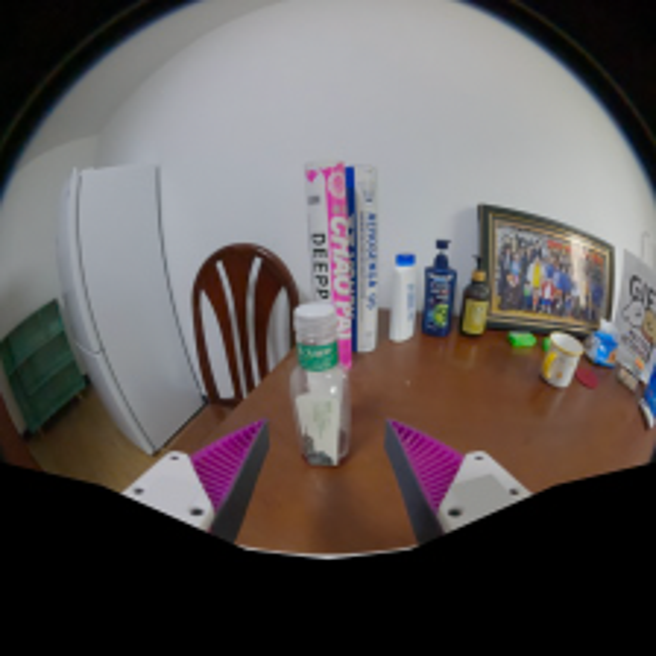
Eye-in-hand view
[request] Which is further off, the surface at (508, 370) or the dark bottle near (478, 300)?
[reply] dark bottle near (478, 300)
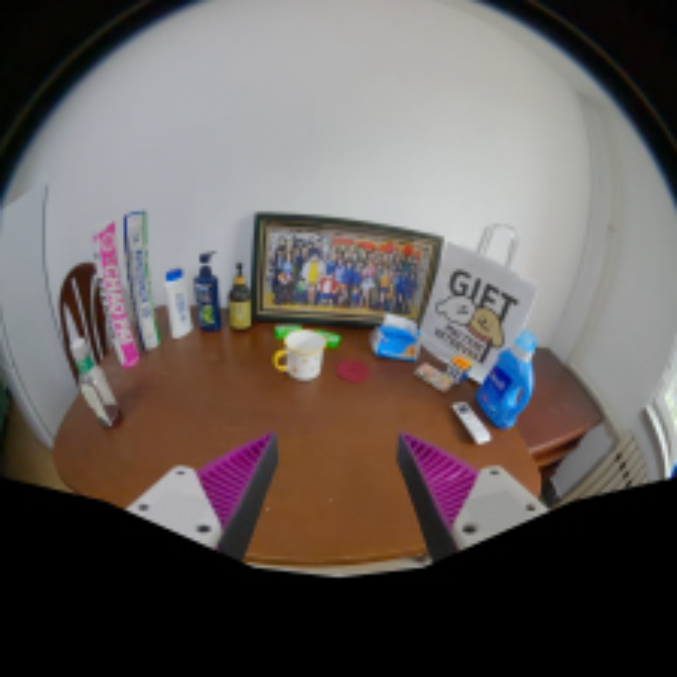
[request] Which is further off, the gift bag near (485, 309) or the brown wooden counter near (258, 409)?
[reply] gift bag
